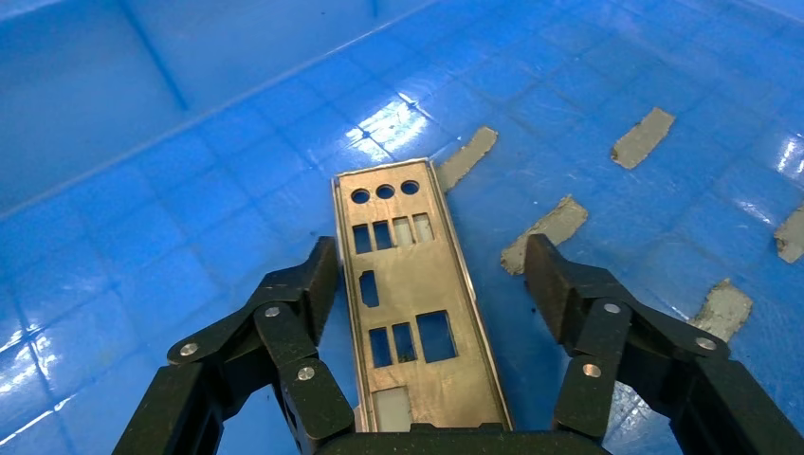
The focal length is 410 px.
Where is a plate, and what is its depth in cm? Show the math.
Pixel: (418, 283)
Endpoints: (349, 305), (474, 292)
Span in the image = √((474 − 349)² + (305 − 292)²) = 126 px
Real span ≈ 4.7 cm
Depth = focal length × real span / span in the image = 410 × 4.7 / 126 = 15.3 cm
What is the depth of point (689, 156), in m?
0.18
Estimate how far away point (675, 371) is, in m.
0.10
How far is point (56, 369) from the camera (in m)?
0.15
